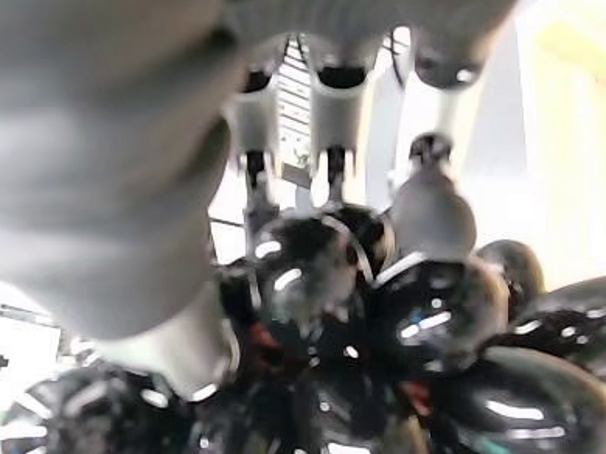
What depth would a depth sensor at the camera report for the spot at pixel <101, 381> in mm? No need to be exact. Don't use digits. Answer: ninety-four millimetres
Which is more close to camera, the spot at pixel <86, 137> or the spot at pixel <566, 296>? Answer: the spot at pixel <86, 137>
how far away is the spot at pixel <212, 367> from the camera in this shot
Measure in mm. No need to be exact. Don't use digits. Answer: ninety-one millimetres
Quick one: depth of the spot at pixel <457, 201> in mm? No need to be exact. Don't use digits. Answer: one hundred eighteen millimetres
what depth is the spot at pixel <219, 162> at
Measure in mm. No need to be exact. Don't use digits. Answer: seventy-one millimetres
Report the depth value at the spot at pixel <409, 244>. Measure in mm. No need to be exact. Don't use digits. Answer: one hundred fifteen millimetres
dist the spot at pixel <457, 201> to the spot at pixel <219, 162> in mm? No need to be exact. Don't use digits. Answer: sixty-seven millimetres
